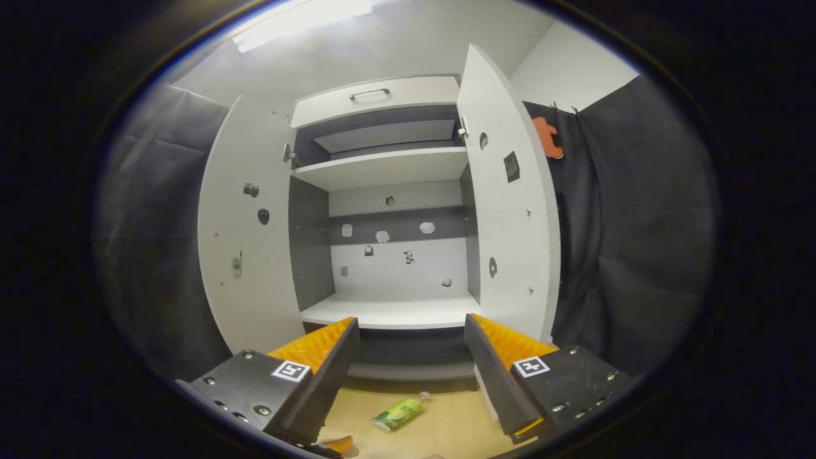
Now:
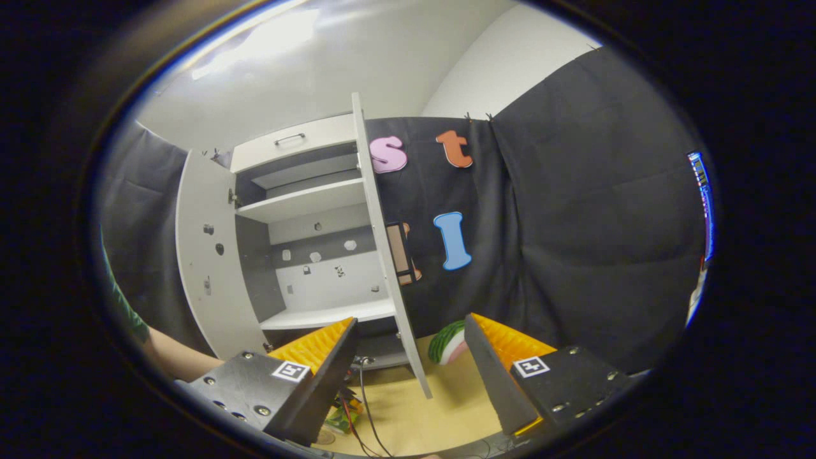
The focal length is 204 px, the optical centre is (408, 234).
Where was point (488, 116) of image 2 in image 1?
[574, 110]
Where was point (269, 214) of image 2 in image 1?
[332, 180]
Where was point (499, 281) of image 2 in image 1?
[571, 291]
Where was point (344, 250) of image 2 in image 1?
[419, 233]
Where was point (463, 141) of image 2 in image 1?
[553, 131]
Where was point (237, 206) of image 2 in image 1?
[294, 166]
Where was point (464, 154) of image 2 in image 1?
[555, 144]
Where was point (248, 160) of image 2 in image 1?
[315, 115]
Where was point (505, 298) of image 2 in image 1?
[570, 310]
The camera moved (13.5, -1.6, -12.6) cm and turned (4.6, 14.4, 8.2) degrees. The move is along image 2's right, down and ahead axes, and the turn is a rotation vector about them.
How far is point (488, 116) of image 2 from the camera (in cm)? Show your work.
In image 1: (574, 110)
Lens distortion: too large to triangulate
Depth ≈ 109.8 cm
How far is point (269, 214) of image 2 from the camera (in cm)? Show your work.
In image 1: (332, 180)
Lens distortion: too large to triangulate
Depth ≈ 65.8 cm
